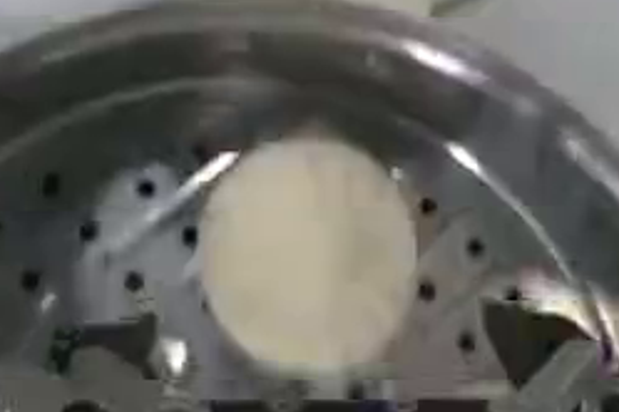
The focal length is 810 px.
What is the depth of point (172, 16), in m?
0.23
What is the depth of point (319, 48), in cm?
23.9
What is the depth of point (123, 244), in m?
0.28
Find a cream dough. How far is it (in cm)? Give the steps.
Pixel: (309, 232)
Endpoints: (309, 137), (309, 373)
Apparent size = 373 - 137 = 236 px
Actual size ~ 7.6 cm
Depth = focal length * actual size / apparent size = 810 * 7.6 / 236 = 26.1 cm
